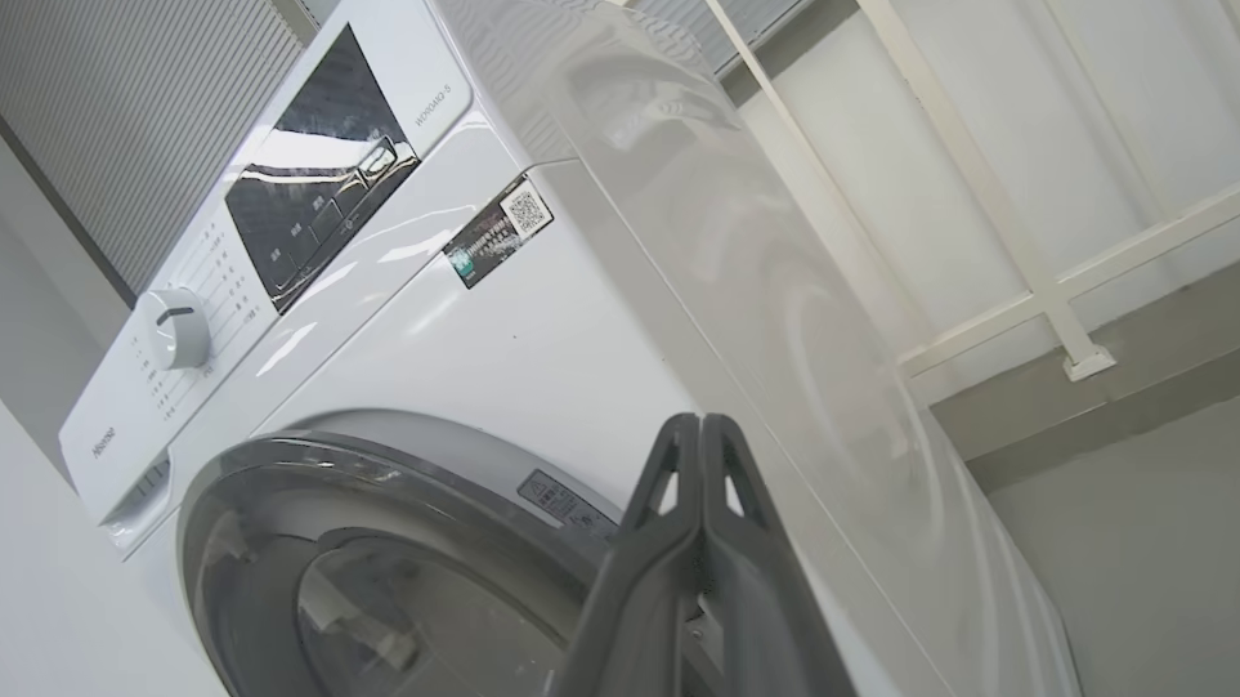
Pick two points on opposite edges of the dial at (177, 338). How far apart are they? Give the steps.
Real size ≈ 5.5 cm
Opposite edges: (164, 289), (185, 367)
Apparent size = √((185 - 164)² + (367 - 289)²) = 81 px
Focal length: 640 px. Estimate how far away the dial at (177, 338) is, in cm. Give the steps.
Distance = focal length · real size / apparent size = 640 · 5.5 / 81 = 43.5 cm
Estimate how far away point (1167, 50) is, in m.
0.867
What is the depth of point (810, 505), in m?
0.337
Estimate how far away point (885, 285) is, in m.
1.115
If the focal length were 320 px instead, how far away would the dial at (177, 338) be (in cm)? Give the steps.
Distance = focal length · real size / apparent size = 320 · 5.5 / 81 = 21.7 cm
